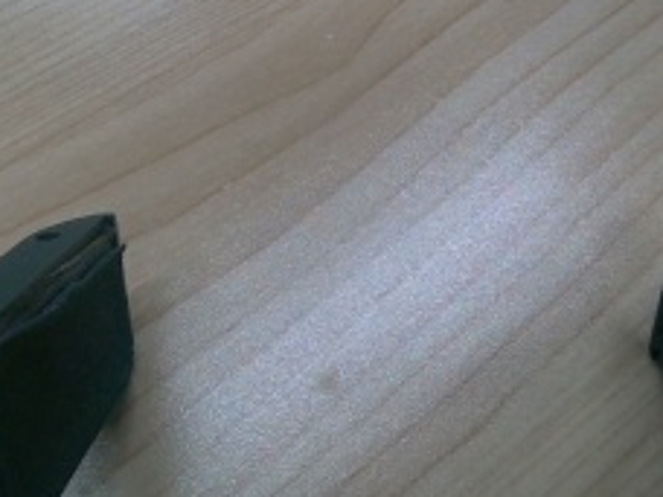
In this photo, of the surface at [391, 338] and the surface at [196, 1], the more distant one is the surface at [196, 1].
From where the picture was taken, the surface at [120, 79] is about 12.5 centimetres away.
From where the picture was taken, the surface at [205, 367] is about 10.1 centimetres away.
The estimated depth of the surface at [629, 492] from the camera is 9.3 centimetres.
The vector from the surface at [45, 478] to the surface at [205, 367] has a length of 3.3 centimetres.
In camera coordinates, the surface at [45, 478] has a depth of 7.1 centimetres.
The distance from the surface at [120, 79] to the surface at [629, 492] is 11.6 centimetres.
